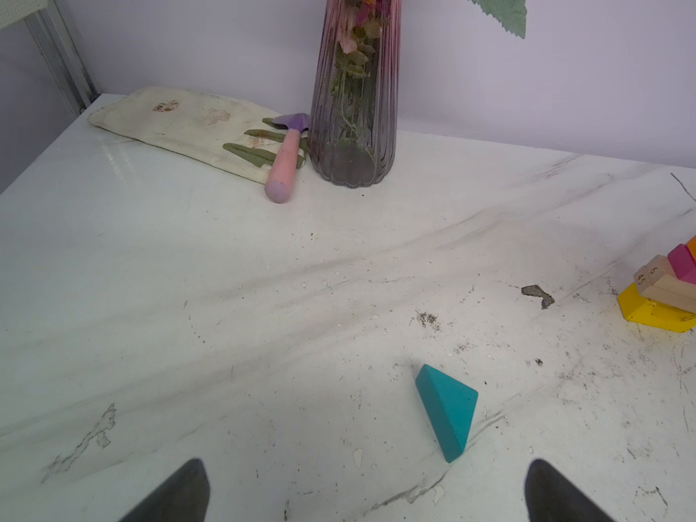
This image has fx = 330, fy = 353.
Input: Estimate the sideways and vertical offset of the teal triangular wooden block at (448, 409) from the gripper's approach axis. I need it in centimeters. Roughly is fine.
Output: 5 centimeters right, 7 centimeters down
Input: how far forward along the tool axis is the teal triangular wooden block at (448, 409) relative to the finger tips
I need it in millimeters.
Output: approximately 100 millimeters
